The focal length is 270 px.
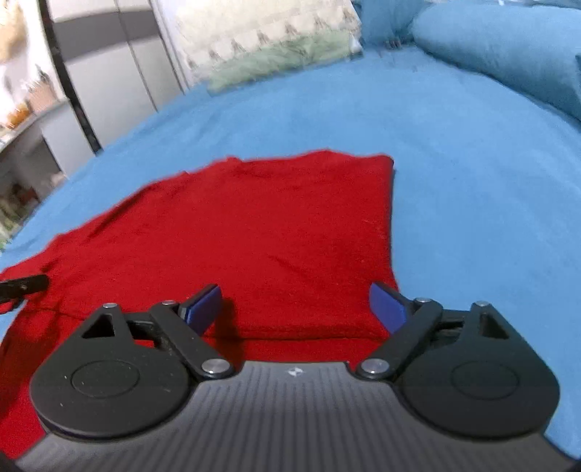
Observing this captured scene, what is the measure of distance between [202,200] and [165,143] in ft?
1.277

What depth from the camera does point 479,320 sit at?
0.072m

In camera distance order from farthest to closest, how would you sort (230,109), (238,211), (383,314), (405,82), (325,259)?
(230,109) > (405,82) > (238,211) > (325,259) > (383,314)

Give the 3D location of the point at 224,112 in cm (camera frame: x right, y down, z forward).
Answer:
(-17.4, -29.3, 60.1)

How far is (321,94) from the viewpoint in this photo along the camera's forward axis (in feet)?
1.593

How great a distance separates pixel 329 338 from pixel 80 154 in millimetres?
1219

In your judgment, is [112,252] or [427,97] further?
[427,97]

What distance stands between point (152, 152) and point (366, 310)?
23.28 inches

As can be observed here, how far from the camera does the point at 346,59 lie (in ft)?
2.598

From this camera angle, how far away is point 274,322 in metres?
0.130

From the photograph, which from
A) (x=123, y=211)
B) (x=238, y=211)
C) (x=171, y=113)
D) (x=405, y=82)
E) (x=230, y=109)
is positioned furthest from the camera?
(x=171, y=113)

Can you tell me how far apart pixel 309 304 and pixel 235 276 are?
0.052 metres

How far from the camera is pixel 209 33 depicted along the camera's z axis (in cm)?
126.8

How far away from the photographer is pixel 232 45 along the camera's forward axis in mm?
1316

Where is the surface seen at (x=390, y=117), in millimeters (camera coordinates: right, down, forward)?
(124, -150, 315)

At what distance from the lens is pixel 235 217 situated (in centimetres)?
23.0

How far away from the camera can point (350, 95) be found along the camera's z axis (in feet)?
1.414

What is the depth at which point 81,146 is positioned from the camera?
0.837 meters

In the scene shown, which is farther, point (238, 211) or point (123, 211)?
point (123, 211)

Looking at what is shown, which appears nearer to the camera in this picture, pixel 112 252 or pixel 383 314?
pixel 383 314

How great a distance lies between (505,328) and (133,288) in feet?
0.805

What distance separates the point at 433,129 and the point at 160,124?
849 millimetres

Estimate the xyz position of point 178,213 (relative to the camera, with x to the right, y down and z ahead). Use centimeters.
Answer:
(-12.5, -2.0, 27.1)
